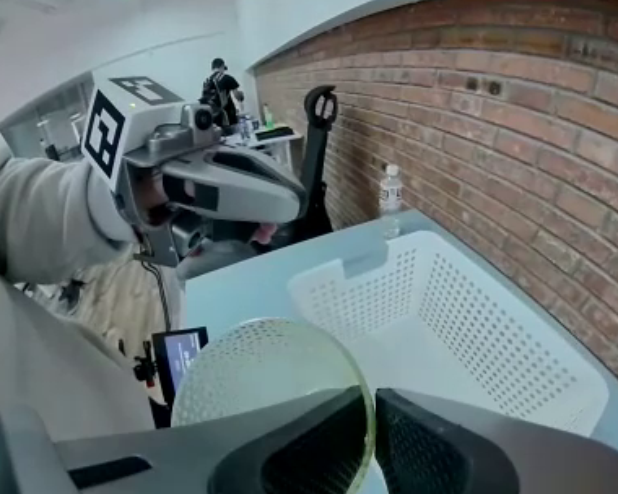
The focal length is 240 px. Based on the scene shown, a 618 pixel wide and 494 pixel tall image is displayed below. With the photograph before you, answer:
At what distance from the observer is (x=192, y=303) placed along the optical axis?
0.649 meters

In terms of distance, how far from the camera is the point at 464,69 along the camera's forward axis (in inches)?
18.54

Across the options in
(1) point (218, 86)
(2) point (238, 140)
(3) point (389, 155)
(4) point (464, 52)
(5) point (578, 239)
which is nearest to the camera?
(5) point (578, 239)

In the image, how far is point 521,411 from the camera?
0.747ft

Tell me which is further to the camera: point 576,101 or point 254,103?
point 254,103

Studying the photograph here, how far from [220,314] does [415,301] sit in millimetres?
465

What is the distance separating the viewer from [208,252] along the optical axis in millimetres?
1125

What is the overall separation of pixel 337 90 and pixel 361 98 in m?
0.269

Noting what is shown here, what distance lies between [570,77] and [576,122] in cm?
9.1

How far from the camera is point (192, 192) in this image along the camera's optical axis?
0.179m

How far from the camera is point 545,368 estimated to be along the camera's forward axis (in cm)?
19.1

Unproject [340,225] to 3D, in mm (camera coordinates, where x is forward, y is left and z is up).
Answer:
(1719, -219, 156)

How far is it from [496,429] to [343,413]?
0.057 meters

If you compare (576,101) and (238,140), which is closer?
(576,101)

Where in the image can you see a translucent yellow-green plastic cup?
(256,368)

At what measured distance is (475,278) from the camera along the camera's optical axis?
0.293 metres

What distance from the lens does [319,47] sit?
48.65 inches

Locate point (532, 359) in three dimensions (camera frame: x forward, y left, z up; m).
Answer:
(0.210, -0.283, -0.147)
